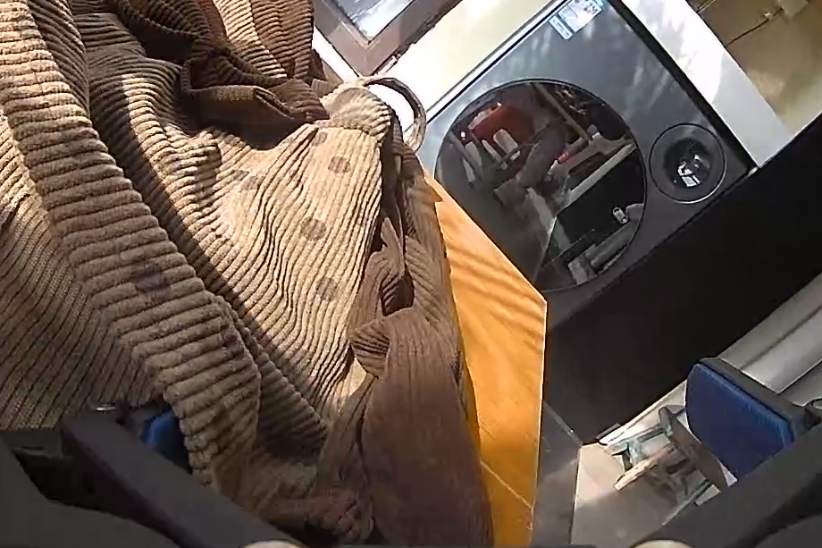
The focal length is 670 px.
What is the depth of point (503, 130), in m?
1.609
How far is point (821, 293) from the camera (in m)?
1.748
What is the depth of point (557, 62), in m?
1.553
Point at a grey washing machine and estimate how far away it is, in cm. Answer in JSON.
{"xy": [574, 147], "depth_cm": 158.3}
